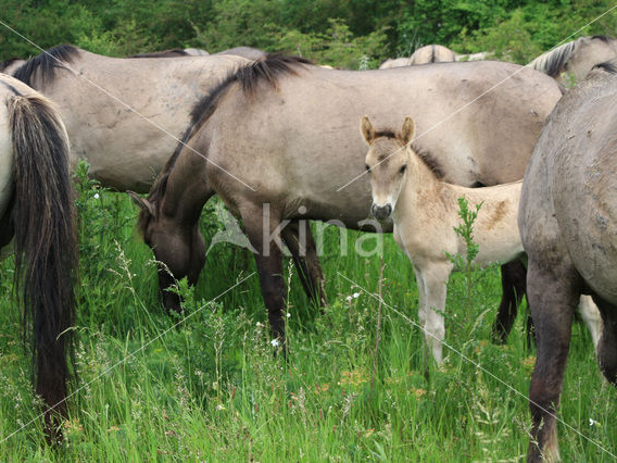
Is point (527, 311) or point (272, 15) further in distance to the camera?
point (272, 15)

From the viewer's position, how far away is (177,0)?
50.7 meters

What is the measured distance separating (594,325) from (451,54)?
56.1 ft

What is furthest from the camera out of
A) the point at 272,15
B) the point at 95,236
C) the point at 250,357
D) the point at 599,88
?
the point at 272,15

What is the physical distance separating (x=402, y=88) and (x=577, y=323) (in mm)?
2490

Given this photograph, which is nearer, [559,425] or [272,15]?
[559,425]

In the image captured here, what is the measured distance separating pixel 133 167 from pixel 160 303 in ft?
9.22

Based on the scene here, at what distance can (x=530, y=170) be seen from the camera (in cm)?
620

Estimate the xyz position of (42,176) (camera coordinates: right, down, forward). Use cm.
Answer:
(-144, -30, 795)

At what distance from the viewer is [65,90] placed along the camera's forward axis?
1430 centimetres

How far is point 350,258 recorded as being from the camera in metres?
13.3

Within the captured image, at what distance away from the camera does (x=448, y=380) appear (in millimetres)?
7737

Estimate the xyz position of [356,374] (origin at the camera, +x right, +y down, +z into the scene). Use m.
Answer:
(0.26, 0.76, 7.83)

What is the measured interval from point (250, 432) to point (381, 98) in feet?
17.2

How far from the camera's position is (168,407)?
25.8 ft

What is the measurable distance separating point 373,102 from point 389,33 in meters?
41.7

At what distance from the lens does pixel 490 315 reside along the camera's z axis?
11184 mm

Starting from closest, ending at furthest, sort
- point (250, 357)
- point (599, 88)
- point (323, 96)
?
point (599, 88) < point (250, 357) < point (323, 96)

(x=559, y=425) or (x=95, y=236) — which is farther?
(x=95, y=236)

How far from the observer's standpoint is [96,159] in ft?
46.9

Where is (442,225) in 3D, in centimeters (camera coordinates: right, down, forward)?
(90, -4, 985)

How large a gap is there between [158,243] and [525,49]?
14.5 m

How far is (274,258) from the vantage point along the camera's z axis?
1103 cm
